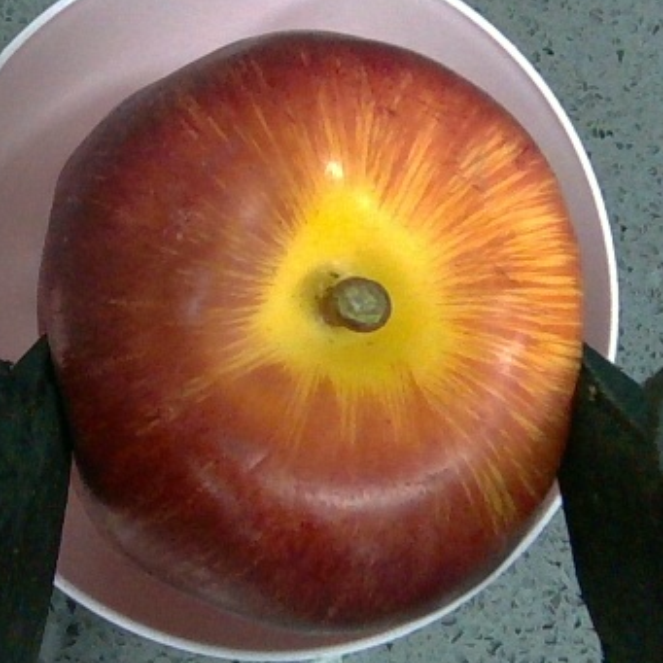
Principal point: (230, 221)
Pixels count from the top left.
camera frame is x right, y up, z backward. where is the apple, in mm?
(9, -7, -85)
